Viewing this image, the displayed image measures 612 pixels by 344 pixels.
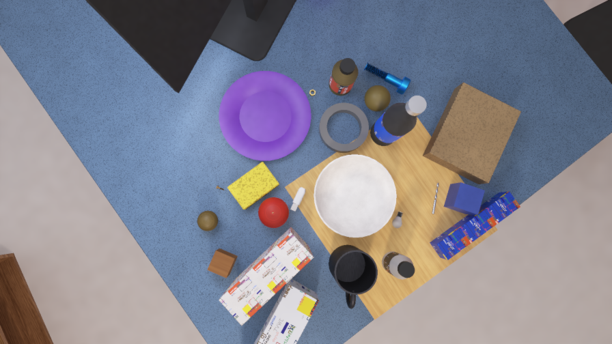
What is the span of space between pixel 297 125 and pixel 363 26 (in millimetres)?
280

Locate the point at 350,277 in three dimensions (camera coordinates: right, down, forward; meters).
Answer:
(0.096, 0.226, 0.809)

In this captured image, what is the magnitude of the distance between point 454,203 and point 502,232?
1.13m

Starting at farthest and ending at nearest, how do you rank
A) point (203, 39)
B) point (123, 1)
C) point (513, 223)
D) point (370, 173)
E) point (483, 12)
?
point (513, 223) > point (483, 12) > point (370, 173) > point (203, 39) > point (123, 1)

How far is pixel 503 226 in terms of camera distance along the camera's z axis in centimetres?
172.7

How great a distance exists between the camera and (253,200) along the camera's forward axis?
0.80 meters

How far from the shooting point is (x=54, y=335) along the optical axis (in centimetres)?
160.8

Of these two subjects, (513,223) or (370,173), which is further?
(513,223)

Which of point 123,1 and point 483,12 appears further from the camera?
point 483,12

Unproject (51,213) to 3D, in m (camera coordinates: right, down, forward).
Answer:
(-1.119, 0.185, 1.658)

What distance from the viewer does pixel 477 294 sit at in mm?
1692

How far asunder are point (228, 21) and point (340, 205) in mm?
484

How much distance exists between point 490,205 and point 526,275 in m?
1.17

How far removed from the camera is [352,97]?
2.801ft

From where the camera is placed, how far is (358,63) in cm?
86.3

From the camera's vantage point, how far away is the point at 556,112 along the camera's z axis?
0.87 metres

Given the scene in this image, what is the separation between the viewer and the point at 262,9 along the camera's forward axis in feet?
2.80

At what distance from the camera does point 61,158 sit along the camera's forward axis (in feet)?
5.53

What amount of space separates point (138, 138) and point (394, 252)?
1.996ft

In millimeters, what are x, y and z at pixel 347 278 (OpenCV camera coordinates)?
(89, 228, 809)

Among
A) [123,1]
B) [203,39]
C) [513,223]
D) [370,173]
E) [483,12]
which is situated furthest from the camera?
[513,223]

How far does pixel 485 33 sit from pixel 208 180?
723mm

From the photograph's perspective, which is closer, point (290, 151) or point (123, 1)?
point (123, 1)
